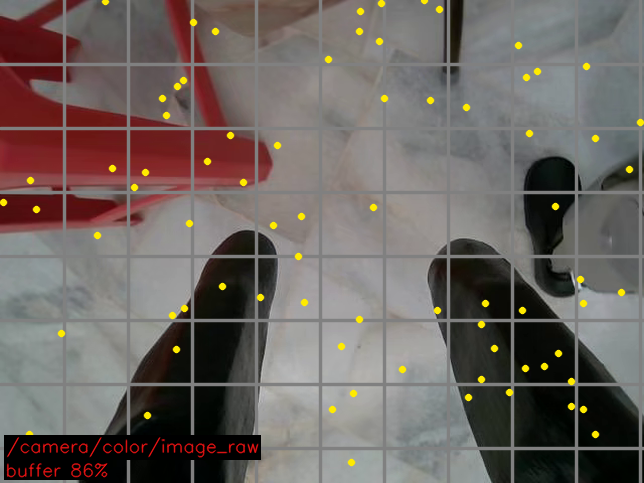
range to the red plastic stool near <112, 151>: 15.3 inches
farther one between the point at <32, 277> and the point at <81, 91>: the point at <32, 277>
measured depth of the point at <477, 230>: 23.4 inches
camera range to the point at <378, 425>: 27.5 inches
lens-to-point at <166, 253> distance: 29.6 inches
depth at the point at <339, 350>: 27.2 inches
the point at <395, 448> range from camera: 27.5 inches
